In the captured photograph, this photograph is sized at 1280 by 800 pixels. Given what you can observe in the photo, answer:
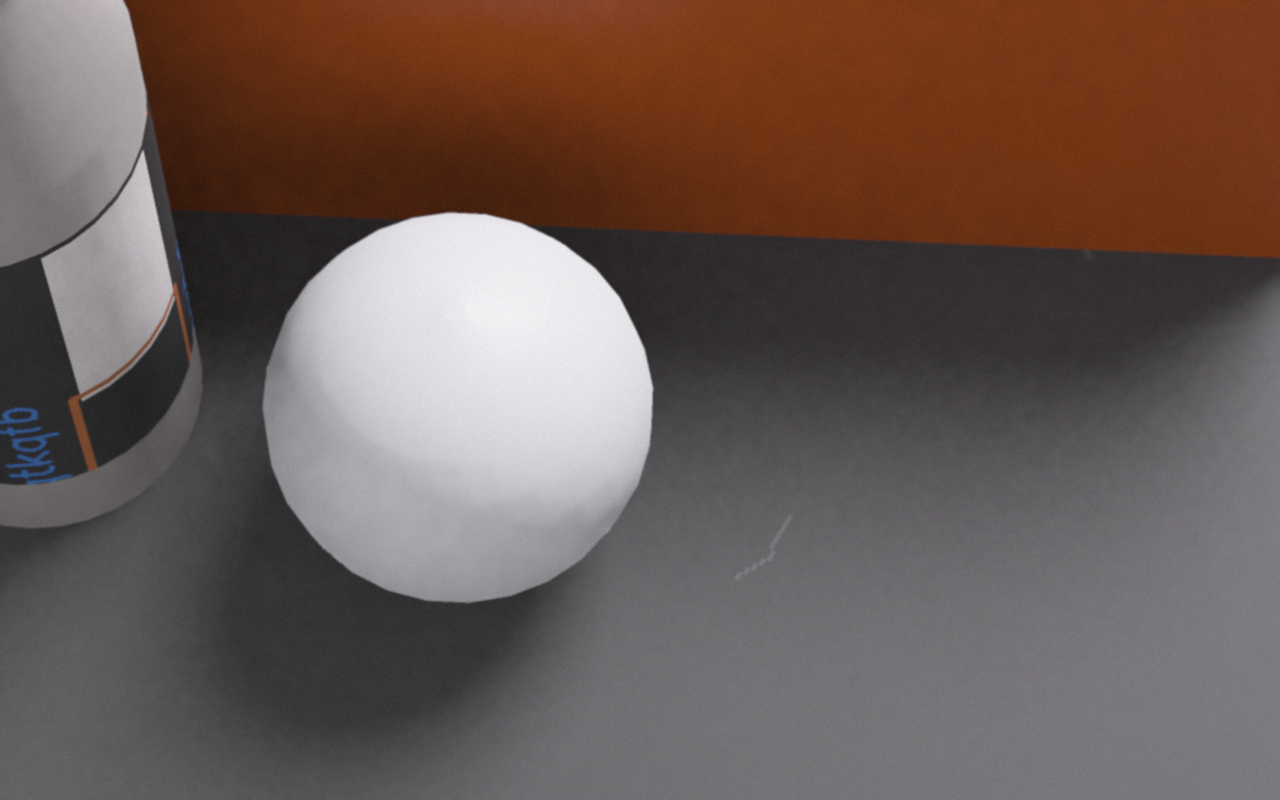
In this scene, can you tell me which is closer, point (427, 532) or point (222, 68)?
point (427, 532)

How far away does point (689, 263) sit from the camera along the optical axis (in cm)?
46.8

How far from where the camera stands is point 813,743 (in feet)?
1.411

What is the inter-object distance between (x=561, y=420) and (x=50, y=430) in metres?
0.076

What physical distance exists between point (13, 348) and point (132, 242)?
2.2 centimetres

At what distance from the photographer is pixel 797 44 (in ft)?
1.390

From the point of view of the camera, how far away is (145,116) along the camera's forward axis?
0.386 m

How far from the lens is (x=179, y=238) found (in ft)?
1.533

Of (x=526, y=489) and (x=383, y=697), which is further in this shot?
(x=383, y=697)

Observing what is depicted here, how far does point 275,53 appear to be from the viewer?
0.430 meters

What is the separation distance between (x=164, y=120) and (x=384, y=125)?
3.4cm

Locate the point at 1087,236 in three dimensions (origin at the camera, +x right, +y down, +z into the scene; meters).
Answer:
(0.073, -0.027, 0.469)

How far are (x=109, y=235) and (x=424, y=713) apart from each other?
0.091 meters

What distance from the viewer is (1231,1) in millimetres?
411

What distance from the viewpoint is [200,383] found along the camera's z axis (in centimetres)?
45.2

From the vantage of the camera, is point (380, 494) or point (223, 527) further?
point (223, 527)

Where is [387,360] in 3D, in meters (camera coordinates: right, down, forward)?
(-0.035, -0.005, 0.396)
